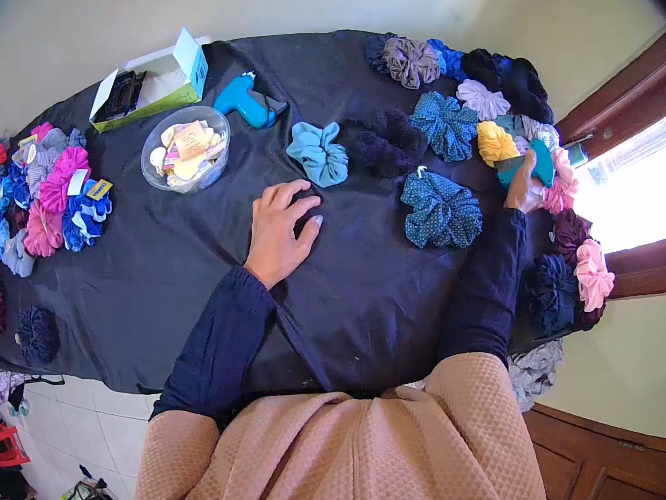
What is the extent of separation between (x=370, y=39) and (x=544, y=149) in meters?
0.43

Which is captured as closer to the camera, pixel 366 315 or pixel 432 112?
pixel 366 315

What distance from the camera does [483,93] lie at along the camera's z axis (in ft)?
1.50

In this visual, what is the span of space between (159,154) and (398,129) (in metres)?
0.39

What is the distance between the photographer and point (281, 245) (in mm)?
335

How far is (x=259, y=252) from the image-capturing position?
33.7 centimetres

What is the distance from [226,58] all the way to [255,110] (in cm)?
20.9

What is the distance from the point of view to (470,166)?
1.476 ft

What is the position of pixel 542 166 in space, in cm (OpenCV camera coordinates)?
(38.6, -15.8, 37.6)

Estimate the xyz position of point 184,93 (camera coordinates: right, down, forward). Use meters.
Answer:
(-0.258, -0.282, 0.374)

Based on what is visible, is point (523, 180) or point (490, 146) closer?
point (523, 180)

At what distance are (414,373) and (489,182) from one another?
364mm

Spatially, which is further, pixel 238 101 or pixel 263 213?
pixel 238 101

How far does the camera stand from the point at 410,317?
0.38 meters

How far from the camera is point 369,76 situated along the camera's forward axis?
46.9 centimetres

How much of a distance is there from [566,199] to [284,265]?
59.3cm

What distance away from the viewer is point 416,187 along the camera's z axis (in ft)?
1.32

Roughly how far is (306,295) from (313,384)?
0.424ft

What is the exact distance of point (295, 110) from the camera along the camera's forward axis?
16.69 inches

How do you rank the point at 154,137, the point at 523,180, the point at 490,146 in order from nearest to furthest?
1. the point at 154,137
2. the point at 523,180
3. the point at 490,146

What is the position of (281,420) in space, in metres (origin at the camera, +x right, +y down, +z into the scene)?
(-0.054, 0.180, 0.245)

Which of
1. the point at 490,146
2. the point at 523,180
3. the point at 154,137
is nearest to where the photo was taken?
the point at 154,137

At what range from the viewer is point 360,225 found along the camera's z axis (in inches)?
15.79
